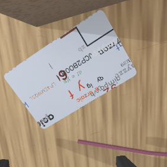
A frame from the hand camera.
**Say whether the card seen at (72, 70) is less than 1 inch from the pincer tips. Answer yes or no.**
No.

